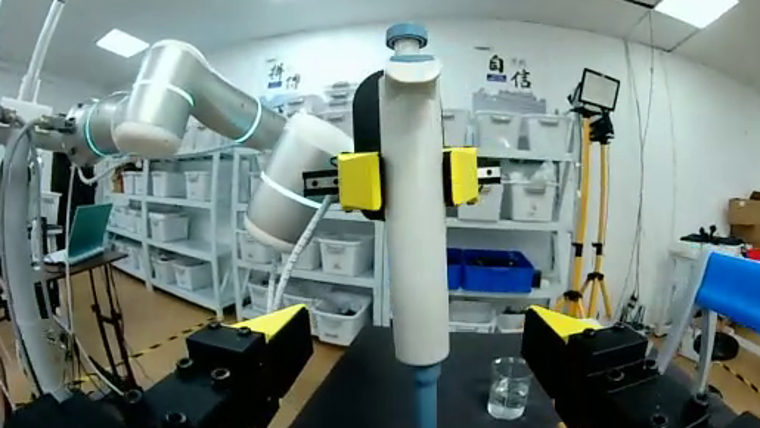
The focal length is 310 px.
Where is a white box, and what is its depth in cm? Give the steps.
Pixel: (349, 254)
Endpoints: (345, 236), (345, 275)
Apparent size = 275 - 236 = 39 px
Real size ~ 25.4 cm
Distance from the camera = focal length * real size / apparent size = 310 * 25.4 / 39 = 201.9 cm
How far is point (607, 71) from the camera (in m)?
2.20
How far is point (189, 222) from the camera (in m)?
2.67
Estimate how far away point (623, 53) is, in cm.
217.6
